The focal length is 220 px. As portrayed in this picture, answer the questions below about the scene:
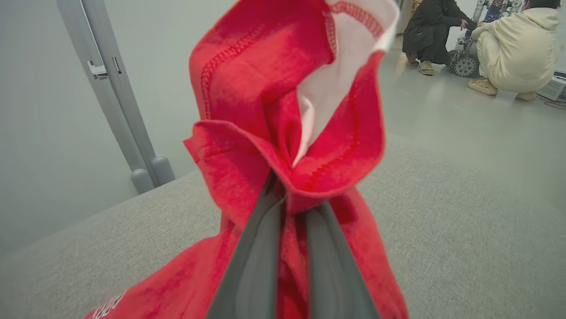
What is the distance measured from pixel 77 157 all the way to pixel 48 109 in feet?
0.349

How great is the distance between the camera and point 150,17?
16.78 inches

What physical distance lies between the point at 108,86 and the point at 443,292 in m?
0.600

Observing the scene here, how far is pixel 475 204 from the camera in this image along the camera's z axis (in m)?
0.269

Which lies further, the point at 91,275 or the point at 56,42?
the point at 56,42

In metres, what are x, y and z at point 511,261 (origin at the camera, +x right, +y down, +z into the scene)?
(0.235, 0.111, 0.206)

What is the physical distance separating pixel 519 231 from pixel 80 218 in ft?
2.520

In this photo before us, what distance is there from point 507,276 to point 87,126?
67.0cm

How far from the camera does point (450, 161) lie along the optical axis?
1.161 ft

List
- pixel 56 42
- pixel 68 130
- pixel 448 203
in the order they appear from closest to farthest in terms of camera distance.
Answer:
pixel 448 203 < pixel 56 42 < pixel 68 130

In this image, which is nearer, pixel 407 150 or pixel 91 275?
pixel 91 275

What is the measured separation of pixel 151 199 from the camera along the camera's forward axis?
0.278m

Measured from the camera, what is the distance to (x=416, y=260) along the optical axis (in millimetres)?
202

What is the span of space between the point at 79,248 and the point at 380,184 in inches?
13.97

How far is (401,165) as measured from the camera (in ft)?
1.086

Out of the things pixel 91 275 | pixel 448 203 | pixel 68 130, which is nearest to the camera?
pixel 91 275

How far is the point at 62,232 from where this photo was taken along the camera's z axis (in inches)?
9.34

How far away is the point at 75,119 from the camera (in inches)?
15.81

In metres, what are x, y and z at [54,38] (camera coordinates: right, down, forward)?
(-0.381, -0.191, 0.338)

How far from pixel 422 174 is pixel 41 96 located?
642 millimetres

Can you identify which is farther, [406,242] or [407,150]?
[407,150]

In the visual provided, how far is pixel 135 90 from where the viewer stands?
18.22 inches

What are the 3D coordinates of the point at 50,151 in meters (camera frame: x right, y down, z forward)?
(-0.441, -0.002, 0.392)
